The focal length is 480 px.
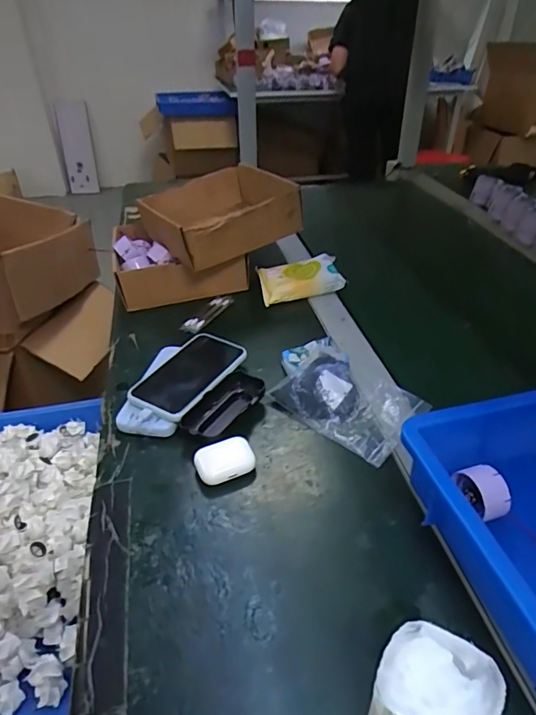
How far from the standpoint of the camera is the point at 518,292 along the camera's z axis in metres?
0.962

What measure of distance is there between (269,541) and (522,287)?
2.584ft

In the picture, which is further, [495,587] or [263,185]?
[263,185]

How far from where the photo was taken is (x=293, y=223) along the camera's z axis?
775mm

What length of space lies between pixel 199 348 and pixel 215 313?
0.390ft

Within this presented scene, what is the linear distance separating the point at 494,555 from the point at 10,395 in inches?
52.53

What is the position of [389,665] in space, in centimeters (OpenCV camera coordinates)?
(7.4, 18.8, 29.0)

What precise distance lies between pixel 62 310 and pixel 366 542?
1.203 meters

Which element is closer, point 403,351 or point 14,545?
point 14,545

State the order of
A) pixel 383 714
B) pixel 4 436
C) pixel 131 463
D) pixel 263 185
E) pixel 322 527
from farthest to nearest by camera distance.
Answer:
pixel 263 185 → pixel 4 436 → pixel 131 463 → pixel 322 527 → pixel 383 714

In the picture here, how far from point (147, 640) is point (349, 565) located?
171mm

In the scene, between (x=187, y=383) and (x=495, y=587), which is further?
(x=187, y=383)

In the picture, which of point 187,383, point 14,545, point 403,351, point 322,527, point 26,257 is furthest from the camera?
point 403,351

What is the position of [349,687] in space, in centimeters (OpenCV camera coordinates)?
(5.7, 23.3, 33.5)

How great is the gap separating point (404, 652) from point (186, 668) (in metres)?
0.159

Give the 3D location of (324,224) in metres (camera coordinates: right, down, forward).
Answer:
(0.171, -0.399, 1.455)

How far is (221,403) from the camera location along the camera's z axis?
0.571 meters

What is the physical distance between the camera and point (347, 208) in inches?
56.62

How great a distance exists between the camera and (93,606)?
1.266ft

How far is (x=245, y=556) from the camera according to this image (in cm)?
42.0

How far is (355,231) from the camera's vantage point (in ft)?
4.899

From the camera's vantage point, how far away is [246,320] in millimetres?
746

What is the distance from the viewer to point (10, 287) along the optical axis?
1189 millimetres
